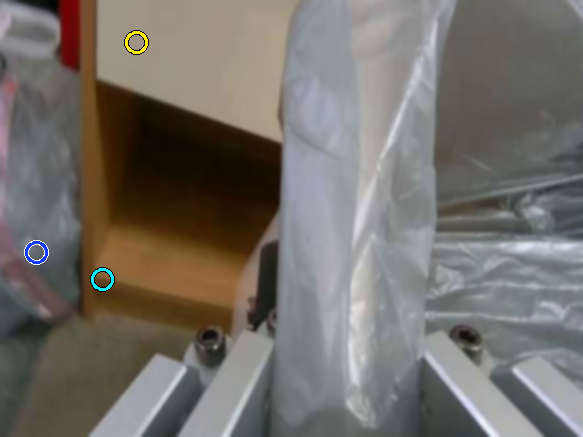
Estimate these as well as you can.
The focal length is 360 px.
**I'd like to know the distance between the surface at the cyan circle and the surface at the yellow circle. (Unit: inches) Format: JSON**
{"answer_in": 9.6}

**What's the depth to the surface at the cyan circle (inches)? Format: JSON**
{"answer_in": 17.2}

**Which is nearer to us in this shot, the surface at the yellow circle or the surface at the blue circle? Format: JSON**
{"answer": "surface at the yellow circle"}

